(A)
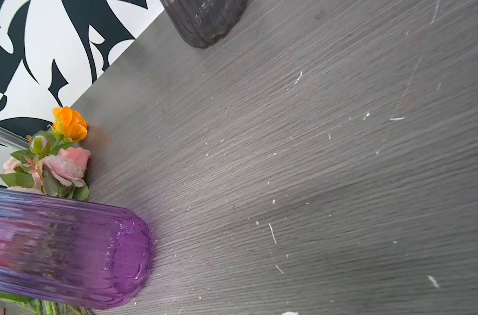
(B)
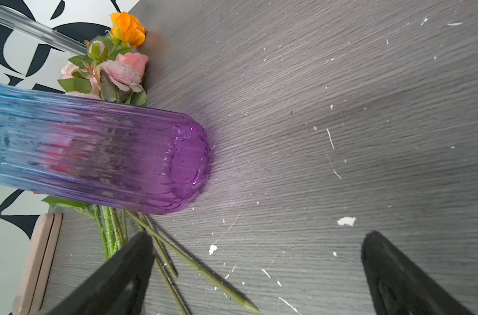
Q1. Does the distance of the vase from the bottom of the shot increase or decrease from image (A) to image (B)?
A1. Increase.

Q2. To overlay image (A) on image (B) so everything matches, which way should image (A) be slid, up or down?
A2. Up.

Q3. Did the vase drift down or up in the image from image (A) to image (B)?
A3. Up.

